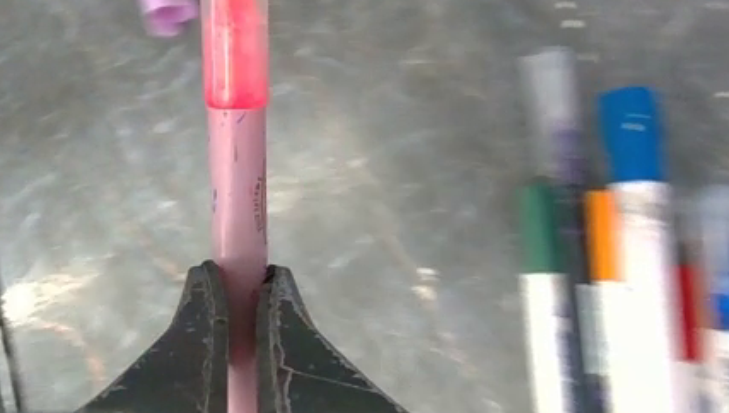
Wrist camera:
Query: How far into the scene is the spot at pixel 685,181, counting from the camera? Use centimetres. Round it. Return JSON.
Result: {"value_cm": 26}
Query: please estimate depth for the spot at pixel 535,171
Use centimetres. Round it. Return JSON.
Result: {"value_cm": 28}
Query: Find the depth of the spot at pixel 495,94. Use centimetres. Round it. Return JSON.
Result: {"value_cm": 28}
Query: depth from camera for the spot at pixel 323,349
Use centimetres. Round it. Return JSON.
Result: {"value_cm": 10}
Query: In this picture, how far from the camera is the spot at pixel 398,156? Use centimetres. Round it. Return JSON.
Result: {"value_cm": 29}
